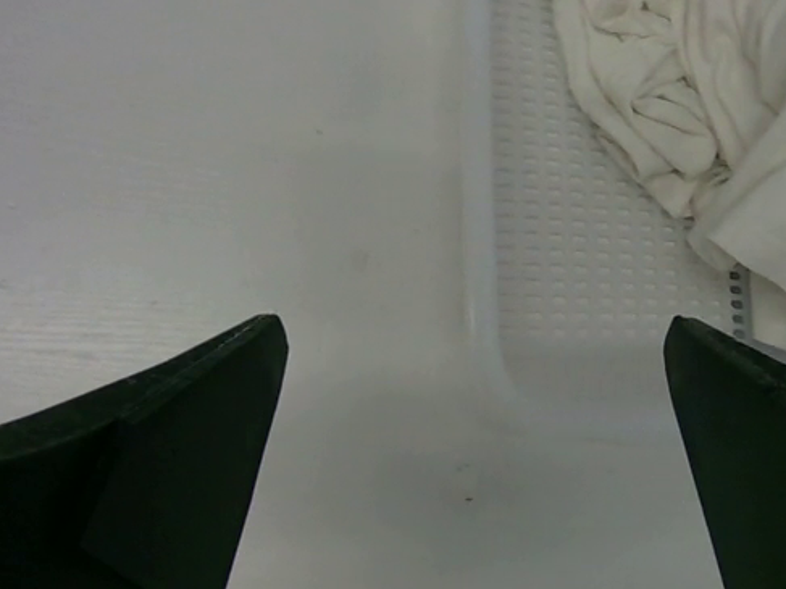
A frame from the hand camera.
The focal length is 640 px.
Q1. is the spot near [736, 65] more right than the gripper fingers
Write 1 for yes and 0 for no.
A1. 1

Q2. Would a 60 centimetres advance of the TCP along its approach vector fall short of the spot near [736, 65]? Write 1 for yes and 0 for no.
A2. 0

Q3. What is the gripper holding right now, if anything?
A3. Nothing, it's empty

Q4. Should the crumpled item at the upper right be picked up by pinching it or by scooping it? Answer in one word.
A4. Pinching

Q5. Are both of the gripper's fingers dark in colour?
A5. Yes, both are dark

